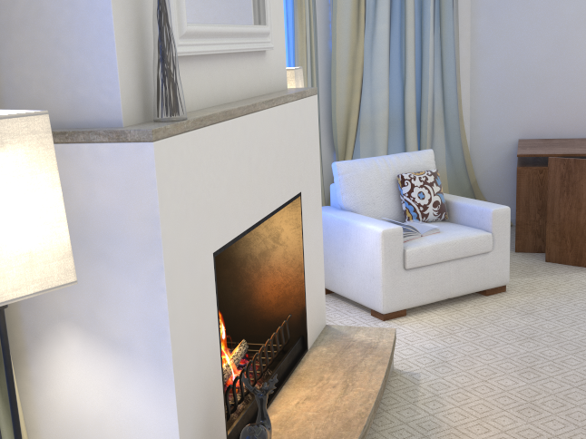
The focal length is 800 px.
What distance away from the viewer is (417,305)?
12.7 ft

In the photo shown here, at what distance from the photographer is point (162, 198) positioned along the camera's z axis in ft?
5.86

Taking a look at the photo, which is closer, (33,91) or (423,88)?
(33,91)

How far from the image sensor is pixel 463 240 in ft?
12.9

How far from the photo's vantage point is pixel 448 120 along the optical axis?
5.33 meters

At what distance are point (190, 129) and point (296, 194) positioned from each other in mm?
946

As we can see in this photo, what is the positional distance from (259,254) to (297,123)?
509 mm

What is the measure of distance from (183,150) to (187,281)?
0.31 meters

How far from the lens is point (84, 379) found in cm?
192

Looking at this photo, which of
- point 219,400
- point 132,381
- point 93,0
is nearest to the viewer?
point 93,0

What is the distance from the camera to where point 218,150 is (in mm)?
2106

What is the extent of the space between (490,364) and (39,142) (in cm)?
234

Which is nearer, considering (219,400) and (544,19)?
(219,400)

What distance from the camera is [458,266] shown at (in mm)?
3962

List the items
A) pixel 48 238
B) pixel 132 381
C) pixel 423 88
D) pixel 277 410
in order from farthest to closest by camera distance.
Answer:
pixel 423 88 → pixel 277 410 → pixel 132 381 → pixel 48 238

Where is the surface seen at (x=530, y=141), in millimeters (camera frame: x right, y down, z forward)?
(1556, -507, 5316)

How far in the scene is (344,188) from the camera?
4.12 metres

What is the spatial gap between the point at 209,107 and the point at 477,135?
142 inches

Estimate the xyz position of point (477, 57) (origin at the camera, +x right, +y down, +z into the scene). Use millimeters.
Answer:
(1241, -1088, 5463)

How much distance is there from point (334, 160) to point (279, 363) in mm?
2542

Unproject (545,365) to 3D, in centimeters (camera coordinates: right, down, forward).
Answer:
(101, 59, 321)

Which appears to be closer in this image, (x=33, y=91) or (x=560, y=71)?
(x=33, y=91)

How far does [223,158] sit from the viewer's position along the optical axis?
215 cm
